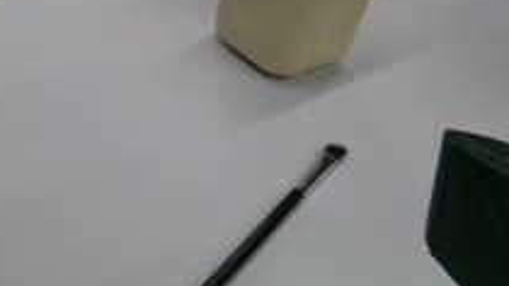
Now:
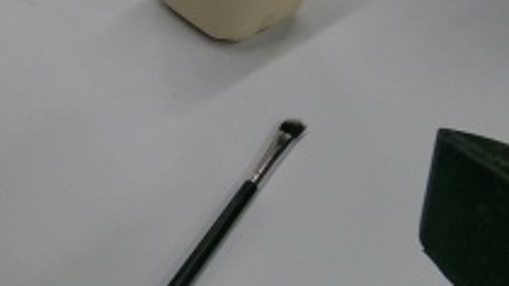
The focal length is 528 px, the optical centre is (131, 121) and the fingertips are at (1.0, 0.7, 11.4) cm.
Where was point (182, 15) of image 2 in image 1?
[240, 52]
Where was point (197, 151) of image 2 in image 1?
[249, 162]
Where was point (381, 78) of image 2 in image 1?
[419, 118]
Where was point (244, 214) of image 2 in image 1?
[291, 216]
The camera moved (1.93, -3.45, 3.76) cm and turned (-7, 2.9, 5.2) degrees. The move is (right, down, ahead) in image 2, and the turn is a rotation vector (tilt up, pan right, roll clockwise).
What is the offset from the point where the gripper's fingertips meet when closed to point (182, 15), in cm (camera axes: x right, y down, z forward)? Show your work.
Same point in image 1: (240, 52)
Lens distortion: small
With the camera's turn undone = (240, 52) rotated by (7, -2.9, -5.2) degrees = (205, -23)
Disparity in y = -23 - 15 = -38 px
Pixels from centre = -23 - 121 = -144 px
Depth = (focal length * move down - pixels from centre * move ahead) / disparity = (528 * (-3.45) - (-144) * 3.76) / (-38) = (-1821.6 - (-541.44)) / (-38) = -1280.16 / (-38) = 33.7 cm
Right of the camera = (x - centre x) * depth / focal length = (182 - 131) * 33.7 / 528 = 3.3 cm
Down from the camera = (y - centre y) * depth / focal length = (15 - 121) * 33.7 / 528 = -6.8 cm
Offset = (right, down, depth) - fingertips = (3.3, -6.8, 33.7) - (1.0, 0.7, 11.4) = (2.3, -7.5, 22.3) cm
Is that point where the fingertips would close? no
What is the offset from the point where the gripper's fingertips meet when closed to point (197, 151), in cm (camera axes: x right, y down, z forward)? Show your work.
Same point in image 1: (249, 162)
Lens distortion: small
With the camera's turn undone = (249, 162) rotated by (7, -2.9, -5.2) degrees = (221, 88)
Disparity in y = 88 - 151 = -63 px
Pixels from centre = 88 - 121 = -33 px
Depth = (focal length * move down - pixels from centre * move ahead) / disparity = (528 * (-3.45) - (-33) * 3.76) / (-63) = (-1821.6 - (-124.08)) / (-63) = -1697.52 / (-63) = 26.9 cm
Right of the camera = (x - centre x) * depth / focal length = (197 - 131) * 26.9 / 528 = 3.4 cm
Down from the camera = (y - centre y) * depth / focal length = (151 - 121) * 26.9 / 528 = 1.5 cm
Offset = (right, down, depth) - fingertips = (3.4, 1.5, 26.9) - (1.0, 0.7, 11.4) = (2.4, 0.8, 15.5) cm
Is that point where the fingertips would close? no
